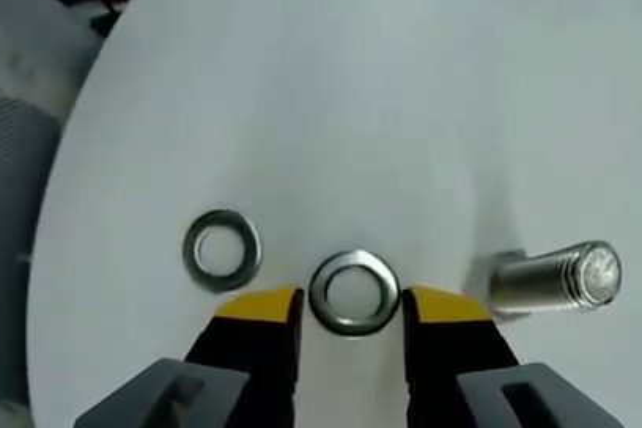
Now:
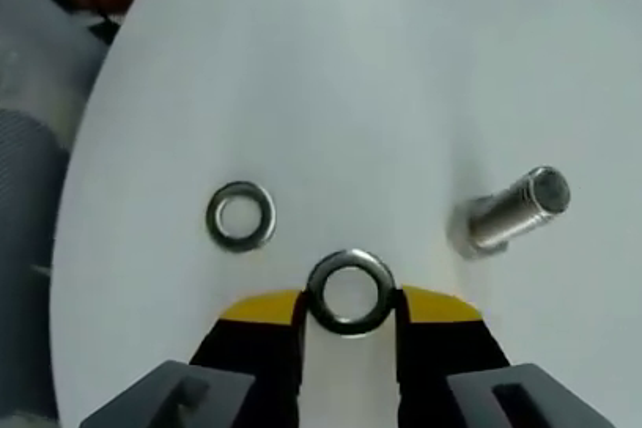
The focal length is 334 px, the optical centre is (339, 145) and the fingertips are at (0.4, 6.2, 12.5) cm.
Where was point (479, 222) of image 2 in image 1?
[504, 281]
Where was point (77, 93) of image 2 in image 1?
[71, 87]
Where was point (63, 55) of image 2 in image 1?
[61, 47]
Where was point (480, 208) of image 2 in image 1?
[508, 266]
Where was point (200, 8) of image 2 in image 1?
[203, 3]
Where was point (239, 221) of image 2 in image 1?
[218, 255]
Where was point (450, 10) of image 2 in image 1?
[484, 17]
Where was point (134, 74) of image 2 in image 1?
[126, 72]
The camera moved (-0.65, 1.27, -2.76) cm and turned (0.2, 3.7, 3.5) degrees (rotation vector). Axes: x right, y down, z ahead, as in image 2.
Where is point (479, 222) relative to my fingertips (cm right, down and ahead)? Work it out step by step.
In image 1: (504, 281)
Lens distortion: too large to triangulate
Depth by eye ≈ 13.3 cm
Right of the camera ≈ 6.0 cm
Down from the camera ≈ 3.3 cm
Offset = (right, down, depth) - fingertips = (6.0, 3.3, 13.3) - (0.4, 6.2, 12.5) = (5.6, -2.9, 0.8) cm
Between the fingers? no
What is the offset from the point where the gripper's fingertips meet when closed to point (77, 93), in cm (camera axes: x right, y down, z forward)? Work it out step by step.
In image 1: (71, 87)
Lens distortion: too large to triangulate
Depth by eye ≈ 20.5 cm
Right of the camera ≈ -21.0 cm
Down from the camera ≈ -4.1 cm
Offset = (right, down, depth) - fingertips = (-21.0, -4.1, 20.5) - (0.4, 6.2, 12.5) = (-21.4, -10.3, 8.0) cm
Between the fingers? no
